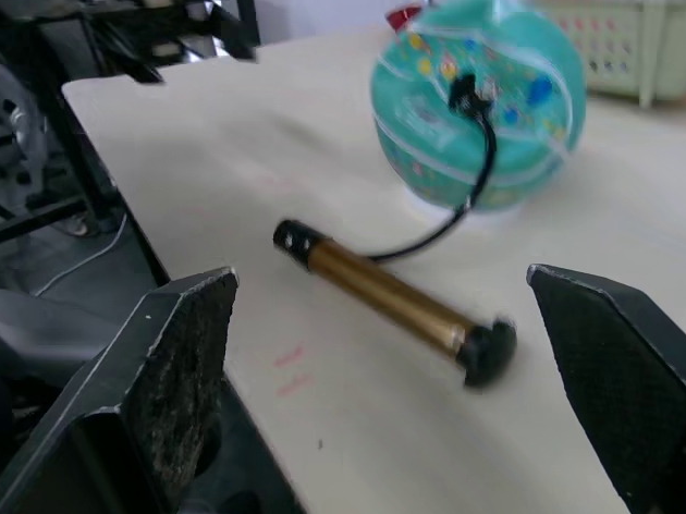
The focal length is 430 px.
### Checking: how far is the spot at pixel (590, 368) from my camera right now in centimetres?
7.8 centimeters

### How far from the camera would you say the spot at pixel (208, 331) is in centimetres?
8.3 centimeters

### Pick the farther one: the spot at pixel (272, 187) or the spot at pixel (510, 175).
The spot at pixel (272, 187)

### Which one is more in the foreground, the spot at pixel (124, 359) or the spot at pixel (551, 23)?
The spot at pixel (124, 359)

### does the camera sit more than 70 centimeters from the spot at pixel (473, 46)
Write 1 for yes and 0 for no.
0

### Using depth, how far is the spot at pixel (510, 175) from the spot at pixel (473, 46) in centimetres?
11.2 centimeters

